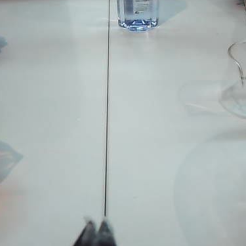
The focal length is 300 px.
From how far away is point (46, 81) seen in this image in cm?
34.8

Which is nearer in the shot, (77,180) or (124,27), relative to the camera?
(77,180)

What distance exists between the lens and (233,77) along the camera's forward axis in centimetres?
33.9

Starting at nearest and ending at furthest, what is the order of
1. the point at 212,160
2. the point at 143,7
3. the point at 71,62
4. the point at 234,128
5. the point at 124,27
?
the point at 212,160 → the point at 234,128 → the point at 71,62 → the point at 143,7 → the point at 124,27

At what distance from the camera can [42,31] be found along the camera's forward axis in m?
0.448

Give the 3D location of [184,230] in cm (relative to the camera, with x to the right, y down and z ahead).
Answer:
(4.2, 7.3, 20.6)

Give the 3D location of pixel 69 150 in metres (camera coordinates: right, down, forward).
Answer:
(-0.047, 0.024, 0.266)

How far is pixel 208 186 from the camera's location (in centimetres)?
23.2

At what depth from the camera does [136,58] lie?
378mm

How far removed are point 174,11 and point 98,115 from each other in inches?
11.00

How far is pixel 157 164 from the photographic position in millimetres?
249

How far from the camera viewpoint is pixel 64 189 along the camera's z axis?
23.5 centimetres

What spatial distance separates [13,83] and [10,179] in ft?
0.466

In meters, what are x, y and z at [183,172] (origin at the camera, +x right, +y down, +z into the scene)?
(0.049, 0.040, 0.242)

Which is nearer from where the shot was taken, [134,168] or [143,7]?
[134,168]

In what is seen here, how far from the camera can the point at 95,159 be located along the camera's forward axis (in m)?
0.256

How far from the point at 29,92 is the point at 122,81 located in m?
0.104

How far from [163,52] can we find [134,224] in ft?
0.798

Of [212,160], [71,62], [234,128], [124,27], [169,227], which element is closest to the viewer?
[169,227]

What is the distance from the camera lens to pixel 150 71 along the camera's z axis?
35.5cm

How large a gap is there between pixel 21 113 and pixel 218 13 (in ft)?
1.143

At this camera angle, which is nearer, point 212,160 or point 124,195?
point 124,195

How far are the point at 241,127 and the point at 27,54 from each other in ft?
0.926
